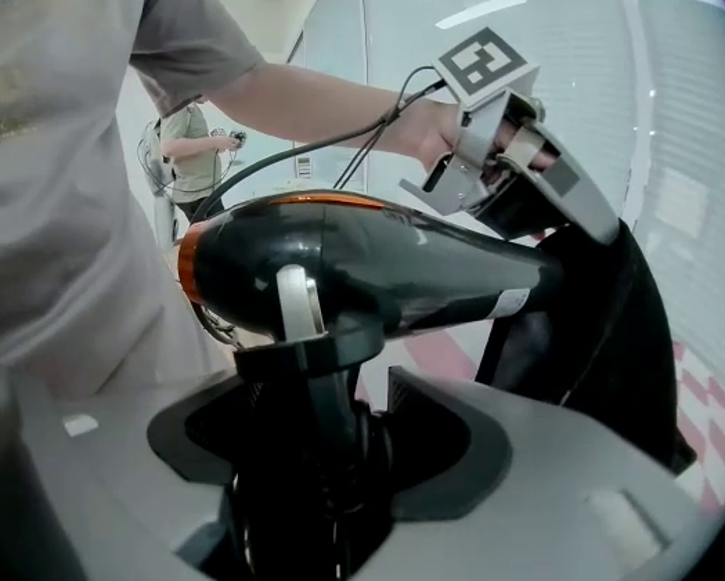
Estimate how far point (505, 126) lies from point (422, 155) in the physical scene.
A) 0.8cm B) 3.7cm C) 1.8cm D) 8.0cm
D
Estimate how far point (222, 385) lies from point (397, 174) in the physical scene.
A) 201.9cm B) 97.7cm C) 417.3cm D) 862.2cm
B
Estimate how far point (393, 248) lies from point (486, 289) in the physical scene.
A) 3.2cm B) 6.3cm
B
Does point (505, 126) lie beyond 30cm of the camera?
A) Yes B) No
B
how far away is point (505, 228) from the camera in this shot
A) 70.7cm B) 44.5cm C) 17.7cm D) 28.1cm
C
